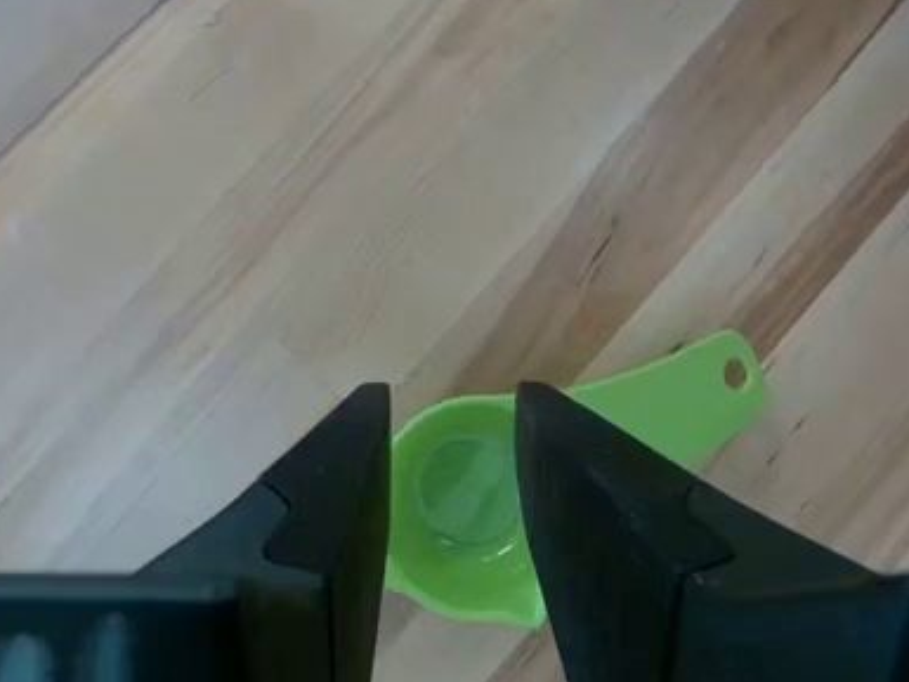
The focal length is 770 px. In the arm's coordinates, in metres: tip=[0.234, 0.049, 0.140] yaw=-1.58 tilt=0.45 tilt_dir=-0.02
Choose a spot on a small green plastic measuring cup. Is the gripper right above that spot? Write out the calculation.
Small green plastic measuring cup: pixel (681, 402)
Going straight down, the gripper lands at: (419, 387)
Offset right in the picture ≈ 0.080 m
Offset up in the picture ≈ -0.004 m
Picture right, in the arm's axes = (cos(yaw), sin(yaw)) = (cos(-1.58), sin(-1.58)) = (-0.009, -1.000)
Picture up, in the arm's axes = (-sin(yaw), cos(yaw)) = (1.000, -0.009)
Move = offset right × picture right + offset up × picture up = 0.080 × (-0.009, -1.000) + (-0.004) × (1.000, -0.009) = (-0.005, -0.080) m
New position = tip + move = (0.234, 0.049) + (-0.005, -0.080) = (0.229, -0.031) m
Length of the move = √((-0.005)² + (-0.080)²) = 0.080 m
Lined up (within 0.02 m)? 0.080 ≥ 0.02, so no
